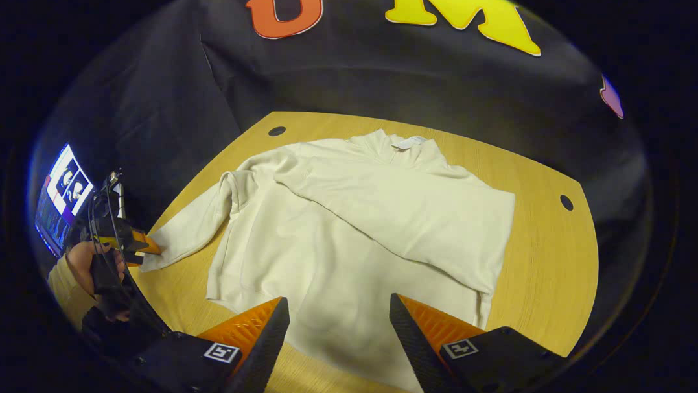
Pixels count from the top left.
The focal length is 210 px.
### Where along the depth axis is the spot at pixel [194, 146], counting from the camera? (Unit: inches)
about 28.7 inches

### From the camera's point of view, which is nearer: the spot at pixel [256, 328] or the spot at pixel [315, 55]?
the spot at pixel [256, 328]

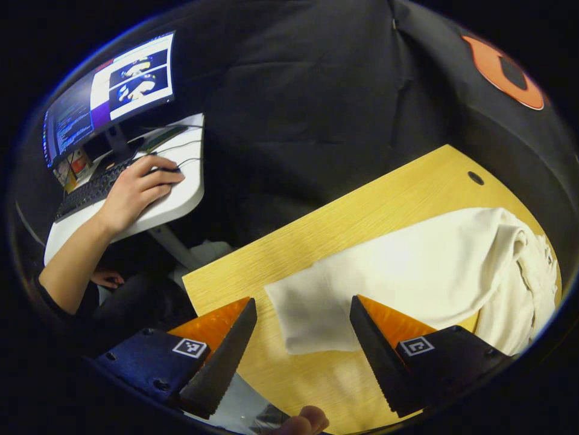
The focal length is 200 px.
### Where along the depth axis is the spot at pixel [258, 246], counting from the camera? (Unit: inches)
about 8.6 inches

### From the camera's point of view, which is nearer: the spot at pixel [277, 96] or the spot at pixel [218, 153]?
the spot at pixel [277, 96]

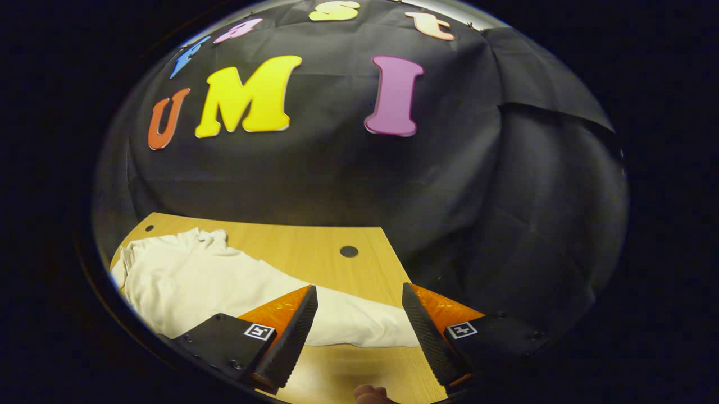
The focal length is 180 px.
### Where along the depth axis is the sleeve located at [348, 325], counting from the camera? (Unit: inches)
about 10.6 inches

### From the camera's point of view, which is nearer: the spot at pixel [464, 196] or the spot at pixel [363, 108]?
the spot at pixel [363, 108]

